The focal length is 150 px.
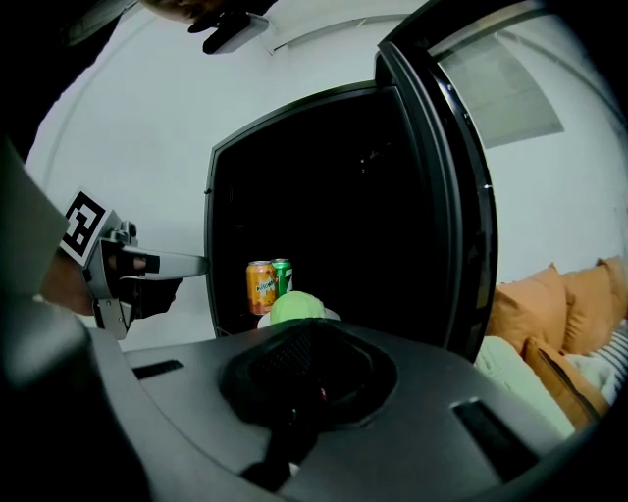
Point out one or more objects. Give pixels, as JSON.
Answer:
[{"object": "fridge", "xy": [324, 197]}, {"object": "plate", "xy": [331, 315]}, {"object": "cabbage", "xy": [296, 307]}, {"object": "green can", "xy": [282, 276]}, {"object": "orange can", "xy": [260, 287]}]

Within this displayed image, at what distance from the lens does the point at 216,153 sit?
253 mm

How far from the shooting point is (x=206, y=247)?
10.59 inches
